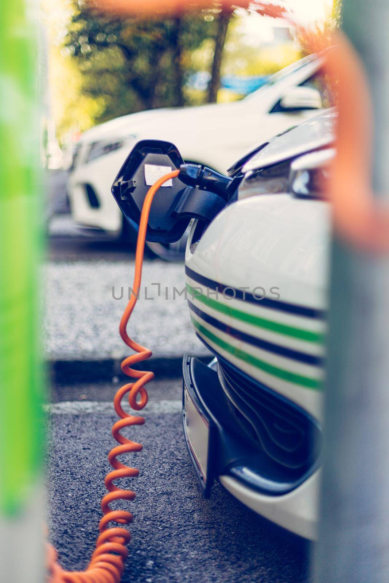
Input: For a 0.1 meters opening, is the charging connector at (205, 179) narrow enough? (Y/N)
Output: Y
Input: How far away from the viewer does the charging connector at (205, 179) sit, in m? Tell me briefly.
Output: Around 2.00 meters.
Input: What's the depth to the white car with green stripe at (251, 310), in m? Tell me briefly.
Output: Approximately 1.73 meters.
